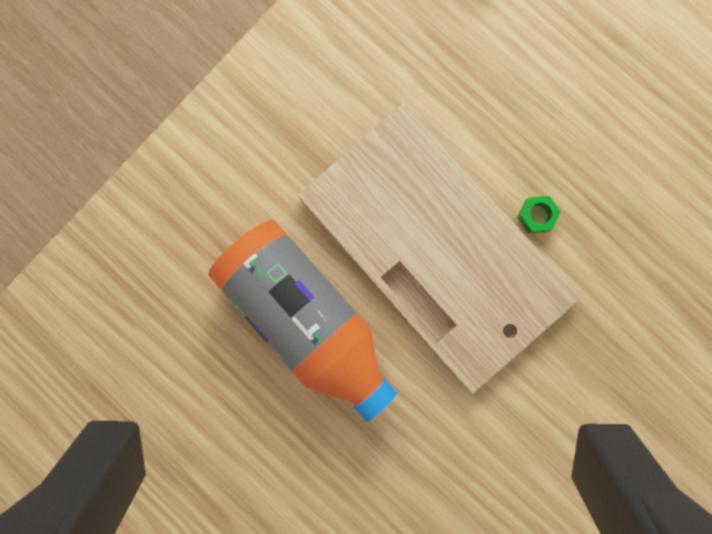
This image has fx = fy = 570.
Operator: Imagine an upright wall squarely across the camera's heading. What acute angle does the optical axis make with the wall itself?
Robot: 4 degrees
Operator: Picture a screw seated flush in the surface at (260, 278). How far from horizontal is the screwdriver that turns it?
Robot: 90 degrees
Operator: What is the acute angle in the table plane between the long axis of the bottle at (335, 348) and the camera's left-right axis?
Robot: 48 degrees
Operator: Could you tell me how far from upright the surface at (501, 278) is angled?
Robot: 90 degrees
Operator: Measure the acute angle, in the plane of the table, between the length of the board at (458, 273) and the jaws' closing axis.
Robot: 48 degrees
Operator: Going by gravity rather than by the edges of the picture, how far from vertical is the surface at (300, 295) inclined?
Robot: 66 degrees
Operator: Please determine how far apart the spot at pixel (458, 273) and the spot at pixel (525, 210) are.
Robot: 3 inches
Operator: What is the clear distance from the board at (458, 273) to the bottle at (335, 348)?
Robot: 1 inch
